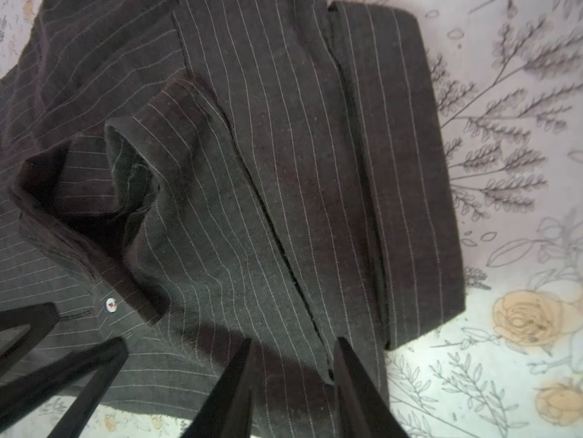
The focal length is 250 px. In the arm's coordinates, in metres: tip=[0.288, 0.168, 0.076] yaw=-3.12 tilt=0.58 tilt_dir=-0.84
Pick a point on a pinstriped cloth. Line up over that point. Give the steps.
Pinstriped cloth: pixel (198, 166)
Going straight down, the gripper lands at: (323, 309)
Offset right in the picture ≈ -0.074 m
Offset up in the picture ≈ 0.075 m
Picture right, in the arm's axes = (cos(yaw), sin(yaw)) = (cos(-3.12), sin(-3.12)) = (-1.000, -0.022)
Picture up, in the arm's axes = (-sin(yaw), cos(yaw)) = (0.022, -1.000)
Move = offset right × picture right + offset up × picture up = -0.074 × (-1.000, -0.022) + 0.075 × (0.022, -1.000) = (0.076, -0.073) m
New position = tip + move = (0.288, 0.168) + (0.076, -0.073) = (0.364, 0.095) m
Distance to move = √(0.076² + (-0.073)²) = 0.105 m
Lined up to begin with (within 0.02 m)? 0.105 ≥ 0.02, so no
